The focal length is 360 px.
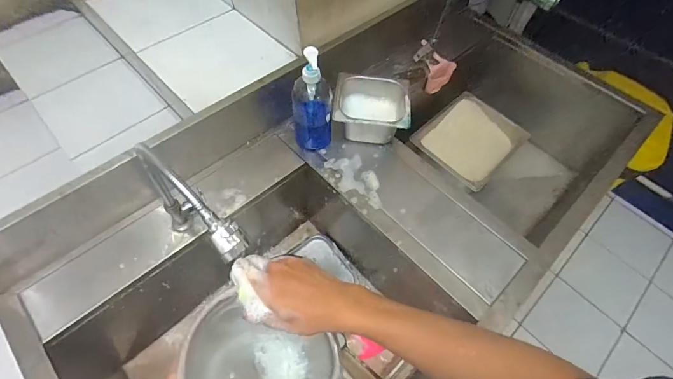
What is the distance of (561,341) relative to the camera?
1804 mm

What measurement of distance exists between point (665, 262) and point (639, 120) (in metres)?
1.009

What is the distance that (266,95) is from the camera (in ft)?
2.903

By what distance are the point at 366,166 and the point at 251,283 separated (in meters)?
0.531

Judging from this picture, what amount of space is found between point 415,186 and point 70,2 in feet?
4.877

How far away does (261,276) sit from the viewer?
406mm

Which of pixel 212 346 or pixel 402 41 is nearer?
pixel 212 346

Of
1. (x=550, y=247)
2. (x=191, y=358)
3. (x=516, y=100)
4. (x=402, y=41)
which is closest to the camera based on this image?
(x=191, y=358)

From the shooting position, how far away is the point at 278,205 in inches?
40.31

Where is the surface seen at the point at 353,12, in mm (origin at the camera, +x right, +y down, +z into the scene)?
(48, -484, 984)

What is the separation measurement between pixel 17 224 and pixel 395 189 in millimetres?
728

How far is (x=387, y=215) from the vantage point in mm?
815

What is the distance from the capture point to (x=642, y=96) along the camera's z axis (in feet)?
4.927

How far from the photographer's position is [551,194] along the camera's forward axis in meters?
1.357

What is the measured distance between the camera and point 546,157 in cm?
134.8

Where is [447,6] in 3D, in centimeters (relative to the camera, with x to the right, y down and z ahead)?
(31.0, -51.2, 100.5)

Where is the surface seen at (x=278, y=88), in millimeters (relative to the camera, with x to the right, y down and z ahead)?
(-143, -249, 885)

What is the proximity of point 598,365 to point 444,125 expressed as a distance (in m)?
1.359

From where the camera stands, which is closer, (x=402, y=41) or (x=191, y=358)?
(x=191, y=358)

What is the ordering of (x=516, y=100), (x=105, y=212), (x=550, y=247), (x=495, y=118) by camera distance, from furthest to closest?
(x=516, y=100), (x=495, y=118), (x=550, y=247), (x=105, y=212)

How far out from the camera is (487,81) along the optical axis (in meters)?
1.562

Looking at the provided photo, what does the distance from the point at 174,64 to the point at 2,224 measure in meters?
0.498

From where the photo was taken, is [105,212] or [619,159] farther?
[619,159]
